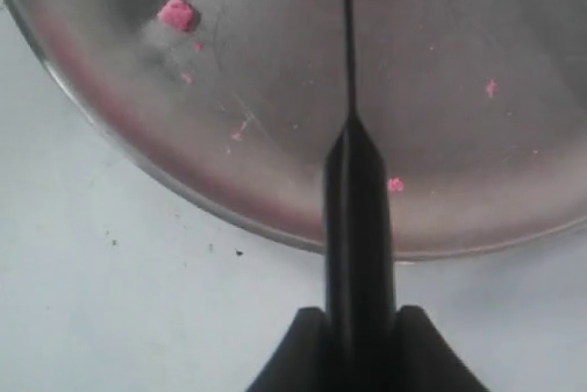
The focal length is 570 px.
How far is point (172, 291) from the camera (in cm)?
18.9
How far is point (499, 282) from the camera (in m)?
0.197
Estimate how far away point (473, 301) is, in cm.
19.8
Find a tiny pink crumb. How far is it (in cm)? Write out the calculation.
Location: (178, 13)
Edges: (164, 7), (195, 22)
Size in pixels = √((195 - 164)² + (22 - 7)²) = 34 px
True size ≈ 1.1 cm
Depth = focal length × true size / size in pixels = 570 × 1.1 / 34 = 18.4 cm
